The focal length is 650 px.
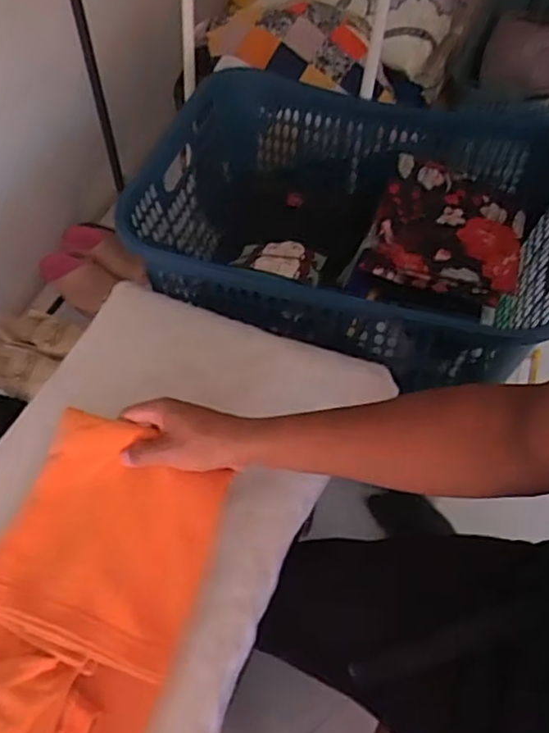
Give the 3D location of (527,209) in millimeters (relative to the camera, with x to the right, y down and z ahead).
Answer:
(381, -237, 1002)

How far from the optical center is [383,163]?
109.0 cm

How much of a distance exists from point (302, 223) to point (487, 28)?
0.916 meters

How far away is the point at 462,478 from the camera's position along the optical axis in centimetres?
53.6

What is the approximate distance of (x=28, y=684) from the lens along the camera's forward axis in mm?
553

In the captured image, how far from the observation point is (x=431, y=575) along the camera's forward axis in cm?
60.2

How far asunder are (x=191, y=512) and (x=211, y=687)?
156mm

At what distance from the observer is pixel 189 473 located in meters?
0.615

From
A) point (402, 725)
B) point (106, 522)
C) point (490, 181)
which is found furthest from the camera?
point (490, 181)

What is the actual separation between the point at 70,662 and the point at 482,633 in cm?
34.6

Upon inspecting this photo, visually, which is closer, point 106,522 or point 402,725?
point 402,725

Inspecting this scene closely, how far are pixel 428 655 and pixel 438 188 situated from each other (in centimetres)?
69.3

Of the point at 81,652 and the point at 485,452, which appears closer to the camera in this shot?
the point at 485,452

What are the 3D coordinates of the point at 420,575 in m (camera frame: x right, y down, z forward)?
(0.133, 0.190, 0.601)

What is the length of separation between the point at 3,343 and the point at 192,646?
916 mm

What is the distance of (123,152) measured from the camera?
1962mm

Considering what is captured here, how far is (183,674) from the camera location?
1.900 feet

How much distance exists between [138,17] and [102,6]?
8.2 centimetres

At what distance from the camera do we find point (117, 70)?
1.648 meters

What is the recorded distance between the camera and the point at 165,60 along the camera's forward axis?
1604 mm

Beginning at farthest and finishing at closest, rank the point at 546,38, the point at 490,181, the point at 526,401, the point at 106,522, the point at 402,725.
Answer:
1. the point at 546,38
2. the point at 490,181
3. the point at 106,522
4. the point at 402,725
5. the point at 526,401

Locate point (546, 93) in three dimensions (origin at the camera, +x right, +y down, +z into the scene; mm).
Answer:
(646, -650, 1583)

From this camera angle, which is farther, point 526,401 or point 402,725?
point 402,725
